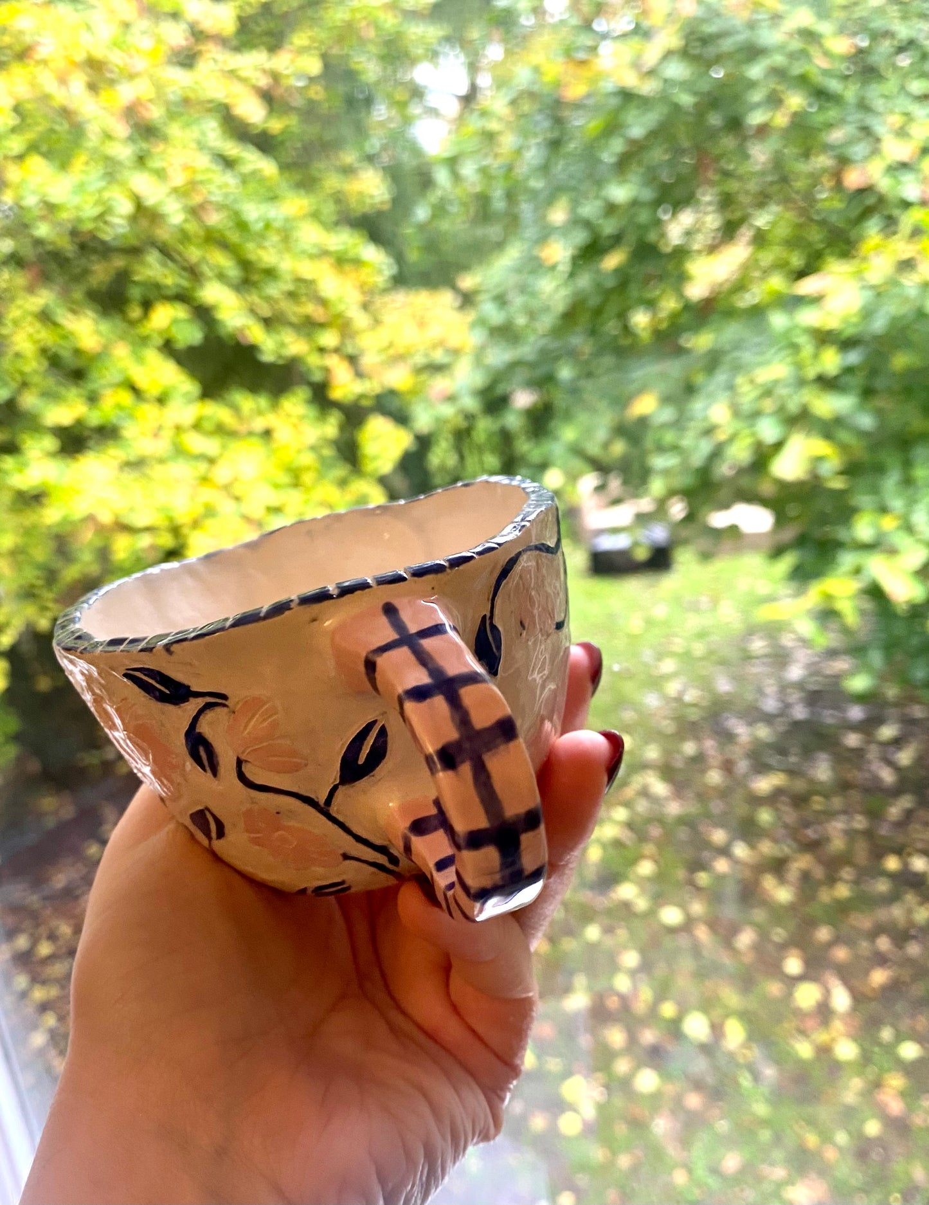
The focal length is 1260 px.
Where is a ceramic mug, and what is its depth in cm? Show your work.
Pixel: (347, 690)
Endpoints: (83, 697), (564, 690)
Apparent span = √((564 − 83)² + (697 − 690)²) = 481 px
Physical span ≈ 10.2 cm
Depth = focal length × physical span / apparent span = 1260 × 10.2 / 481 = 26.7 cm
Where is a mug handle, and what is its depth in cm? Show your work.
Pixel: (456, 755)
Endpoints: (391, 600), (511, 911)
Apparent span = √((511 − 391)² + (911 − 600)²) = 333 px
Physical span ≈ 6.5 cm
Depth = focal length × physical span / apparent span = 1260 × 6.5 / 333 = 24.6 cm
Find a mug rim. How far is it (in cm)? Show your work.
Pixel: (308, 598)
Endpoints: (56, 645), (555, 504)
Apparent span = √((555 − 56)² + (645 − 504)²) = 519 px
Physical span ≈ 11.0 cm
Depth = focal length × physical span / apparent span = 1260 × 11.0 / 519 = 26.7 cm
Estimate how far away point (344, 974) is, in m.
0.369
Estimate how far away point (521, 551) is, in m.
0.276
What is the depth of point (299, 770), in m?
0.269
